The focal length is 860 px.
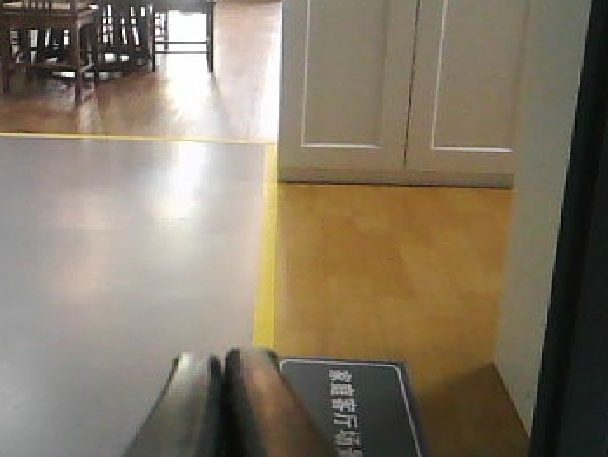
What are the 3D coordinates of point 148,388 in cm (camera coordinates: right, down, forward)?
(-34.0, 35.1, 187.9)

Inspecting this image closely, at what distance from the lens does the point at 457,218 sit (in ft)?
9.585

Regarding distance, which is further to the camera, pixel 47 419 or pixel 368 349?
pixel 368 349

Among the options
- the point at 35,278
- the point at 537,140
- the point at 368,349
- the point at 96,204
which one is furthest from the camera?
the point at 96,204

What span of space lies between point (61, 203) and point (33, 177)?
13.42 inches

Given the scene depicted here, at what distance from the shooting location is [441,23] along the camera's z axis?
3.030 m

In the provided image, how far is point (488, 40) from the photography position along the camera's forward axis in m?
3.058

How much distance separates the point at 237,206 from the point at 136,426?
4.275ft

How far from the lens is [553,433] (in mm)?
616

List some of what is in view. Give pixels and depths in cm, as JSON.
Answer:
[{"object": "dark mat", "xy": [354, 414], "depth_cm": 182.5}]

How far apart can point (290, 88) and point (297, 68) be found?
0.074m

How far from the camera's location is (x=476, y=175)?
10.573 feet

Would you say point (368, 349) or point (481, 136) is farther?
point (481, 136)

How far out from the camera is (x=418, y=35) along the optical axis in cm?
304.3

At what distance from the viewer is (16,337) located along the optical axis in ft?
6.726

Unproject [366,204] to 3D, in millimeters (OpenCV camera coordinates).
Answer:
(216, -82, 3009)

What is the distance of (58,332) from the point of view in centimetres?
208.7

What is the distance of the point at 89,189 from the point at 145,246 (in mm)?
599
